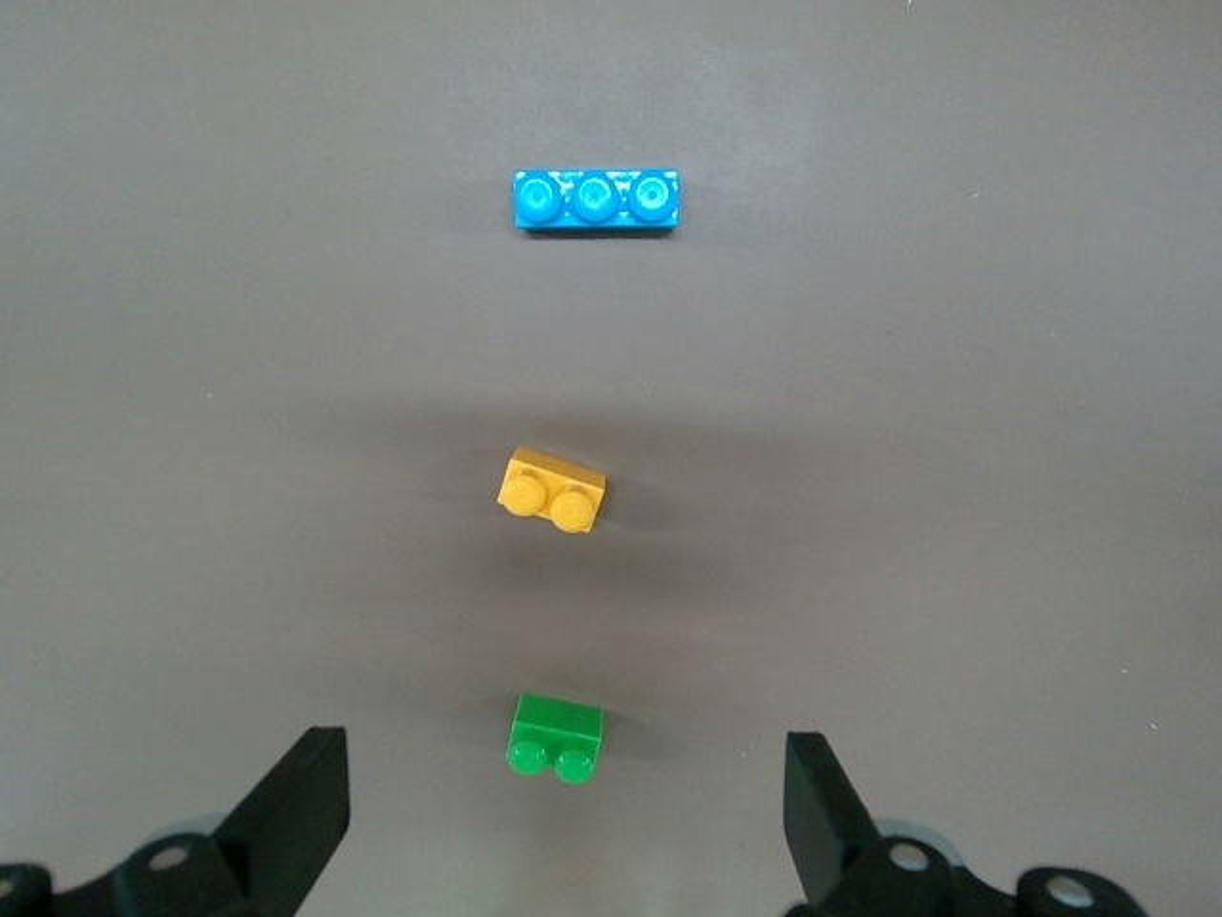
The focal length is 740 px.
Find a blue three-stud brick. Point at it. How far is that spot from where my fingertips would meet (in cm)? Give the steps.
Where the fingertips would meet: pixel (570, 746), depth ≈ 16.4 cm
Blue three-stud brick: pixel (579, 199), depth ≈ 40.7 cm
Ahead = object depth - fingertip depth = 40.7 - 16.4 = 24.3 cm
Right of the fingertips ≈ -1.0 cm
Down from the fingertips ≈ -20.9 cm
Straight-line distance = √(ahead² + right² + down²) = √(24.3² + (-1.0)² + (-20.9)²) = 32.1 cm
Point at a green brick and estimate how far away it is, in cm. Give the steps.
Pixel: (558, 734)
Edges: (510, 731), (601, 748)
Apparent size = √((601 - 510)² + (748 - 731)²) = 93 px
Physical size ≈ 6.4 cm
Distance from the camera = focal length · physical size / apparent size = 740 · 6.4 / 93 = 50.9 cm
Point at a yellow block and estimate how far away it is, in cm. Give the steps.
Pixel: (562, 491)
Edges: (504, 475), (598, 507)
Apparent size = √((598 - 504)² + (507 - 475)²) = 99 px
Physical size ≈ 6.1 cm
Distance from the camera = focal length · physical size / apparent size = 740 · 6.1 / 99 = 45.6 cm
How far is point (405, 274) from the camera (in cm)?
46.8
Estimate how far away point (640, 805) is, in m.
0.571
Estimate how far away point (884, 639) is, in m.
0.534
